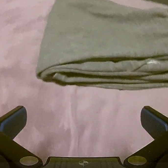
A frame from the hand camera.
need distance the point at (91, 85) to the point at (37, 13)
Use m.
0.247

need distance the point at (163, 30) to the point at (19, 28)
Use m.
0.329

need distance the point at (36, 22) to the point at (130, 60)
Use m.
0.247

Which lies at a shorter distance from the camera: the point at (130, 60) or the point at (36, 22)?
point at (130, 60)

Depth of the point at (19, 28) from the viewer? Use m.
0.396

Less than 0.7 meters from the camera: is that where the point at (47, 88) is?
Yes

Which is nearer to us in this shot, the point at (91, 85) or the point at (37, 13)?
point at (91, 85)

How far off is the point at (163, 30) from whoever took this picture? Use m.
0.362

